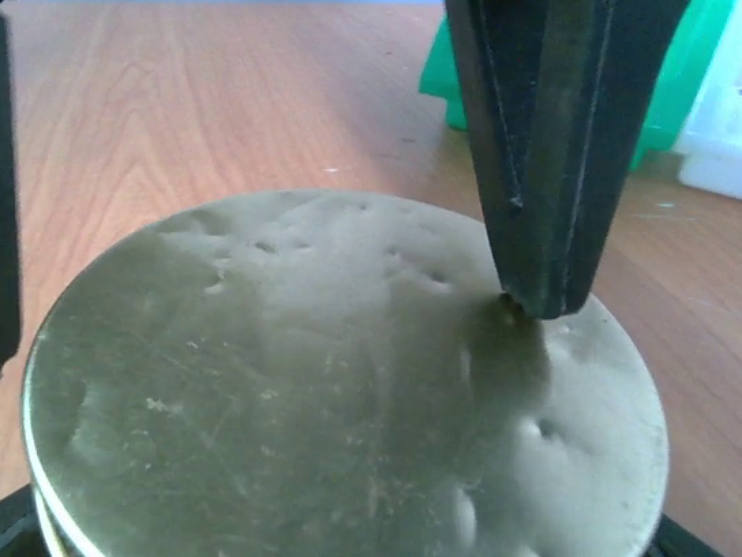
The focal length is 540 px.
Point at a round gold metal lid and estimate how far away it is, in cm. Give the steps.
Location: (296, 419)
Opposite edges: (23, 408), (659, 408)
Span in the image = 659 - 23 = 636 px
True span ~ 7.5 cm
Distance from the camera = focal length * true span / span in the image = 540 * 7.5 / 636 = 6.4 cm
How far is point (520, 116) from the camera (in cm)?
8.3
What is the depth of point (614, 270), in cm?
20.3
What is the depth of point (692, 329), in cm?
17.8
